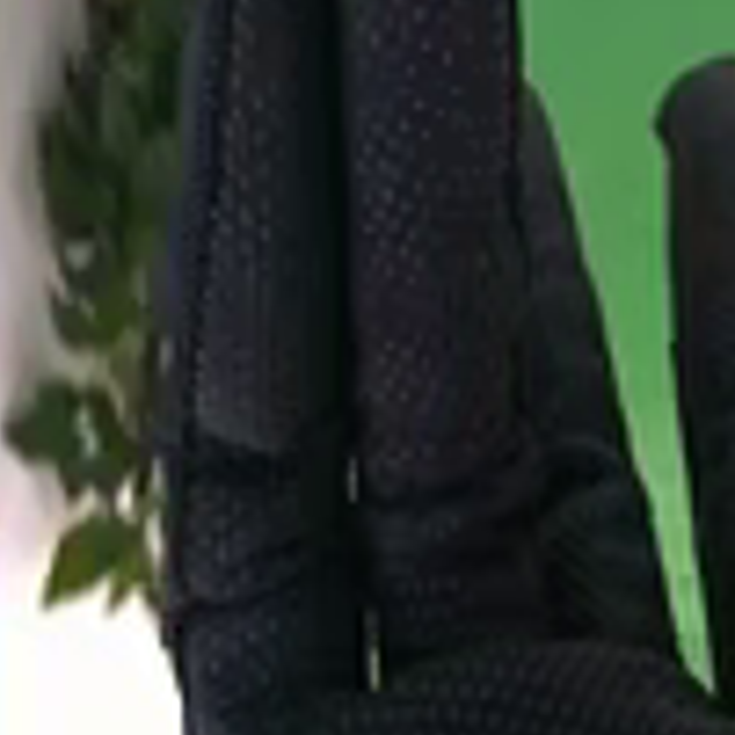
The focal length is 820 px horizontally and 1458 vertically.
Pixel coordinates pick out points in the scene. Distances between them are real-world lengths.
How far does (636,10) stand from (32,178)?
8.494 feet

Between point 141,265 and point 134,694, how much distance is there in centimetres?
114.7

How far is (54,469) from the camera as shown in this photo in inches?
126.48

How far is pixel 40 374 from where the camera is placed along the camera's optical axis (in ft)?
10.628

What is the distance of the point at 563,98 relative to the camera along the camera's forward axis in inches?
44.09

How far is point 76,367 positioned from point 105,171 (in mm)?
409

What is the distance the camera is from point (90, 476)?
10.327 feet

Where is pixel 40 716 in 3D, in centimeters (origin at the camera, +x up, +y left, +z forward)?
(-70.3, 114.9, 331.8)

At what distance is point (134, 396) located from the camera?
3.122 meters

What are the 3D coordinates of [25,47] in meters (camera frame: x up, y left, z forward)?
(0.637, 1.166, 3.136)

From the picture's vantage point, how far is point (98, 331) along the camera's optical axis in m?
3.138

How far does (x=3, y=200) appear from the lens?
309.0 centimetres

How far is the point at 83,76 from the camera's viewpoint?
3.185 meters

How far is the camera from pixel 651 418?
1079 mm

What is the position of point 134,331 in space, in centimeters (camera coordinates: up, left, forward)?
(7.8, 79.1, 311.3)
